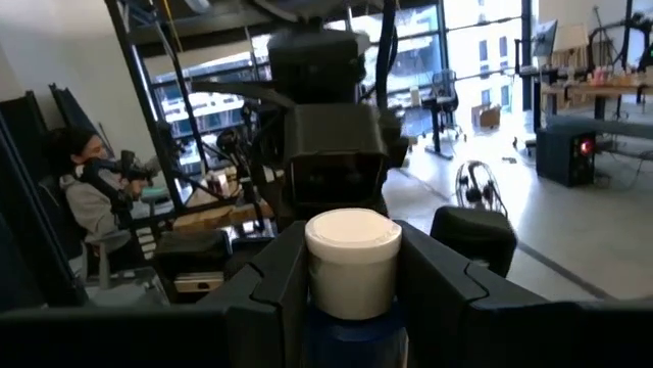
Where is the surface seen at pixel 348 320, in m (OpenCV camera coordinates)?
(0.006, 0.037, 0.087)

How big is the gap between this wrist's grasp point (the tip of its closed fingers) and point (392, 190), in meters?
3.617

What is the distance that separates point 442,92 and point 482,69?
26.33 inches

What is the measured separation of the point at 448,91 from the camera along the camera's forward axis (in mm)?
4822

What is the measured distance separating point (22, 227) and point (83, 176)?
4.556ft

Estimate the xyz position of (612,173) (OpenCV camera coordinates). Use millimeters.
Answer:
(2526, -59, 2886)

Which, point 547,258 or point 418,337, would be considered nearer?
point 418,337

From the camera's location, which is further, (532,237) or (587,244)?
(532,237)

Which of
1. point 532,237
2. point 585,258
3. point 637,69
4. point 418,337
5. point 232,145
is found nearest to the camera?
point 418,337

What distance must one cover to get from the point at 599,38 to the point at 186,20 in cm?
442.7

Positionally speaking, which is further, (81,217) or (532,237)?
(532,237)

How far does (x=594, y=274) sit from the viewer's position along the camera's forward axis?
6.199ft

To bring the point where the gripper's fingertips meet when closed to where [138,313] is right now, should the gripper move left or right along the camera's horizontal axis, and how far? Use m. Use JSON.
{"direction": "left", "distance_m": 0.030}

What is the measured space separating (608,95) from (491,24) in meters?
2.325

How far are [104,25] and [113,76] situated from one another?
0.578m

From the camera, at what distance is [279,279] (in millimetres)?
69

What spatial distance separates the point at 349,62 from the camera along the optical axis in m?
0.199

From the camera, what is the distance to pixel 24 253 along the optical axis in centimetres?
47.1

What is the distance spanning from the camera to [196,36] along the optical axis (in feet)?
14.436

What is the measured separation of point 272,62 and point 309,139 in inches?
2.73

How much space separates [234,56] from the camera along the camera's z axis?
4510mm

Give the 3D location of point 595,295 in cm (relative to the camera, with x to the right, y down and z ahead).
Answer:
(143.3, 61.3, 174.2)

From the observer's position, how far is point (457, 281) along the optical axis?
66 mm

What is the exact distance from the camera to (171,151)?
1.712 m

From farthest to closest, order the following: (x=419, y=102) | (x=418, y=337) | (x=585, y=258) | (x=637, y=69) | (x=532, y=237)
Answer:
(x=419, y=102)
(x=637, y=69)
(x=532, y=237)
(x=585, y=258)
(x=418, y=337)

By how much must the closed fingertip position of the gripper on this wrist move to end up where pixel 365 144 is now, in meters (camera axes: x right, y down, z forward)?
(0.009, -0.035, 0.047)

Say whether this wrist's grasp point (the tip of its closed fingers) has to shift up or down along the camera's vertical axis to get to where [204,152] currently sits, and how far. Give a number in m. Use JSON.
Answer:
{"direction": "up", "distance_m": 0.208}
